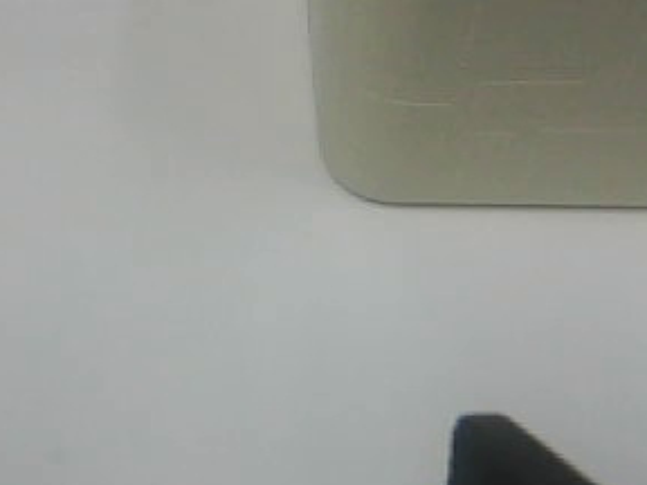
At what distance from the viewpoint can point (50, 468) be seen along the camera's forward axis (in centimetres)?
38.7

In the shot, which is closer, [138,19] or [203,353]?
[203,353]

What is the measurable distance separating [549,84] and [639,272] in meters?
0.10

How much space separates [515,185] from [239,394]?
14.3 centimetres

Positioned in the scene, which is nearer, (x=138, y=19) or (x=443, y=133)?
(x=443, y=133)

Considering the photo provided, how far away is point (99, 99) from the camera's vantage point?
499 mm

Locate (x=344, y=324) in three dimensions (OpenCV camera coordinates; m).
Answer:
(0.008, 0.032, 0.439)

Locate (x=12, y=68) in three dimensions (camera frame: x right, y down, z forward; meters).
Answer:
(-0.144, -0.081, 0.506)

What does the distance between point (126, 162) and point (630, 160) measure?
0.664 ft

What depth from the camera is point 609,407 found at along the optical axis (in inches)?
16.92

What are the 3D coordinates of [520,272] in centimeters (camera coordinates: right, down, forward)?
(7.7, 1.2, 46.4)

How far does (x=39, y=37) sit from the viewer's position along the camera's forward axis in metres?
0.52

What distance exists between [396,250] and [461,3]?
117 mm

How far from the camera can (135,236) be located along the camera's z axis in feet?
1.49

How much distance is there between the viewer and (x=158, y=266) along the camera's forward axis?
446mm

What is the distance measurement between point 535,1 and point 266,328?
6.05 inches

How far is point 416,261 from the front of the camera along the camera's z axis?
0.46m

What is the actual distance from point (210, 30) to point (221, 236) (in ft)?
0.41

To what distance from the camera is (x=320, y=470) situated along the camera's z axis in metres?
0.40

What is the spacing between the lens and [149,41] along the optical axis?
52.5cm

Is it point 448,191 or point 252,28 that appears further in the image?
point 252,28
